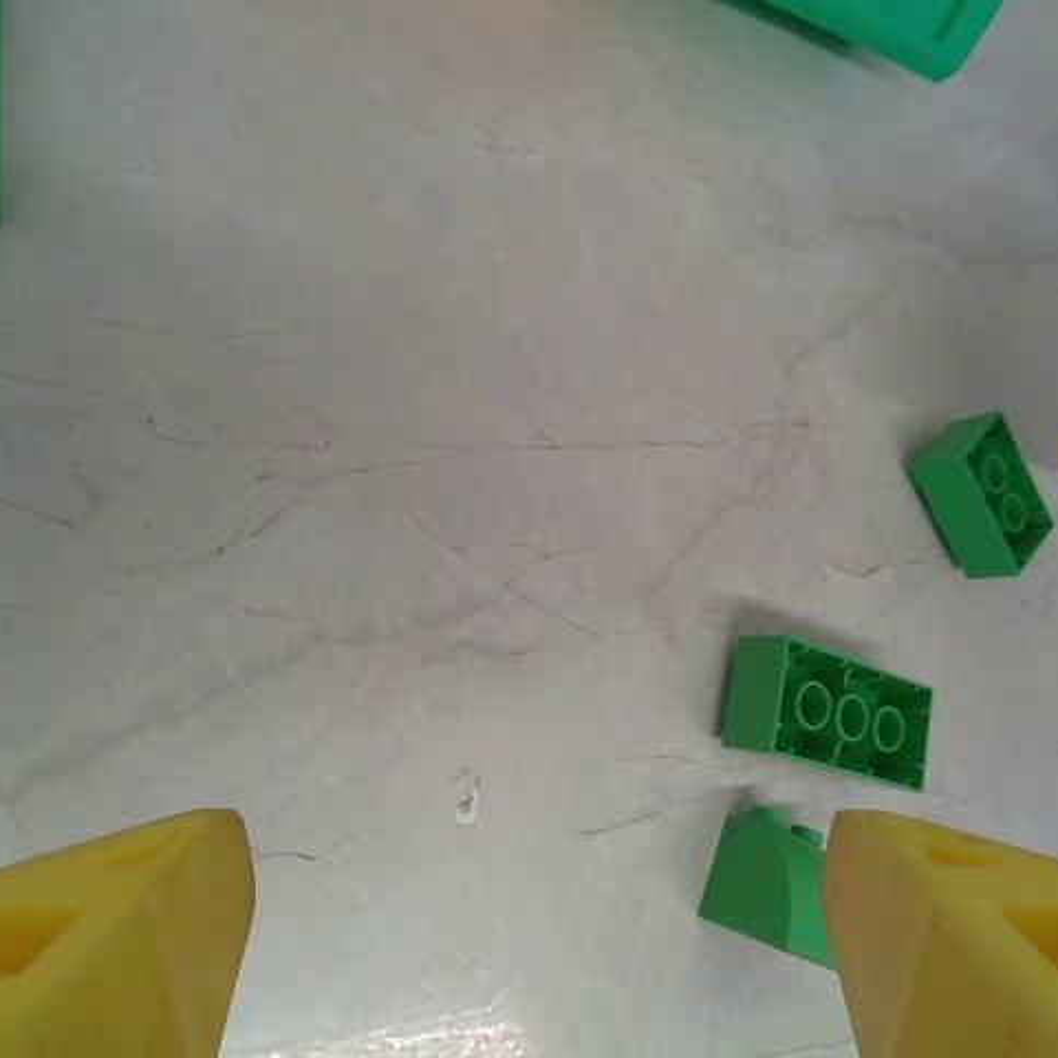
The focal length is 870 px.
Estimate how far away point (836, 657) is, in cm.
23.6
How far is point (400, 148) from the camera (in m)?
0.214
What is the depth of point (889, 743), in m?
0.251
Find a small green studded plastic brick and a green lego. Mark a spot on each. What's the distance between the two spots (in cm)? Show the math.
Small green studded plastic brick: at (973, 479), depth ~ 28.1 cm
Green lego: at (761, 893), depth ~ 22.1 cm
Offset across the image ~ 13.9 cm
Depth offset = 28.1 - 22.1 = 6.0 cm
Straight-line distance = sqrt(offset across the image**2 + depth offset**2) = sqrt(13.9**2 + 6.0**2) = 15.1 cm
